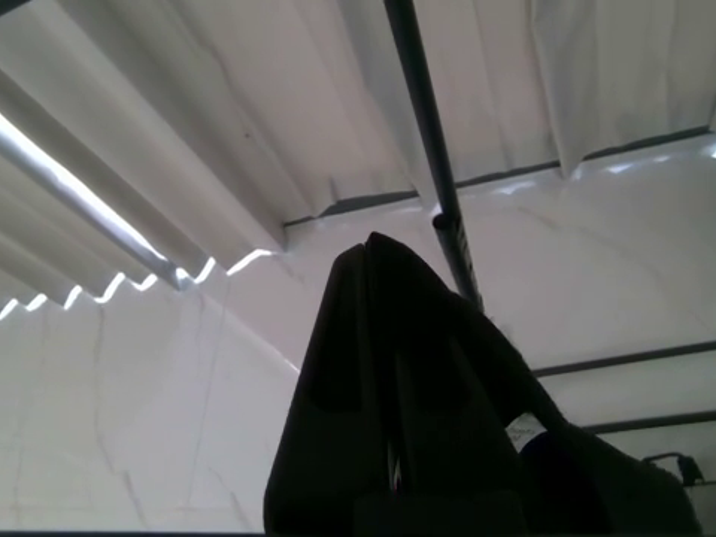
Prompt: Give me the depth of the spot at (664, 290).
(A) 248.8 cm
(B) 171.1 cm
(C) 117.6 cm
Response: C

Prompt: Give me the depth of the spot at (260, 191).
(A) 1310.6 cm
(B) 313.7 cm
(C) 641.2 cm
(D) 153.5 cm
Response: D

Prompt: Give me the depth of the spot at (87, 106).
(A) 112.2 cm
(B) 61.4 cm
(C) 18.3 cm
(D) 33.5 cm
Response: A

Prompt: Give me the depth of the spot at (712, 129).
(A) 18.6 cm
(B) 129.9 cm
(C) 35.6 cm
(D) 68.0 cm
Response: B

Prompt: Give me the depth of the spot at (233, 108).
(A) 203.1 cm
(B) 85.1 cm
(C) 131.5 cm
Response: C

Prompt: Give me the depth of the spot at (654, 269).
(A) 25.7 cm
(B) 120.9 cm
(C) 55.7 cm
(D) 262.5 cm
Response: B

